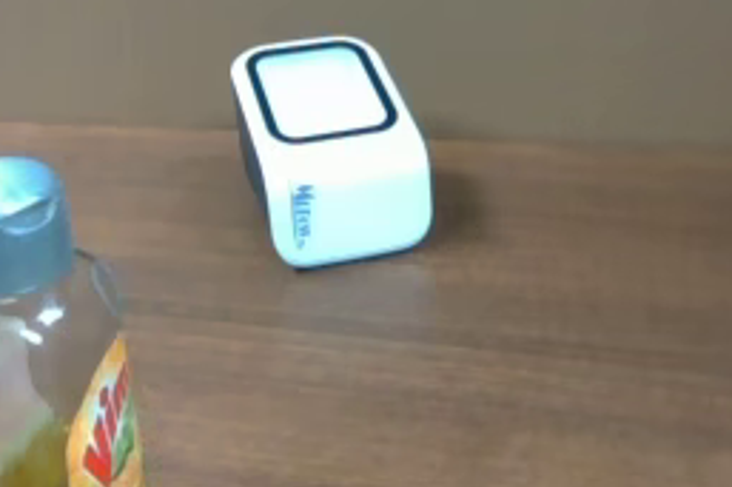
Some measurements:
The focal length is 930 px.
is the white barcode scanner closer to the camera than the bottle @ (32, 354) or farther? one word please
Farther
In the image, is the bottle down or up with respect to the white barcode scanner?
Down
For a robot that picked up the bottle, which way would it carry it to reach the white barcode scanner, left or right in the frame?
Right
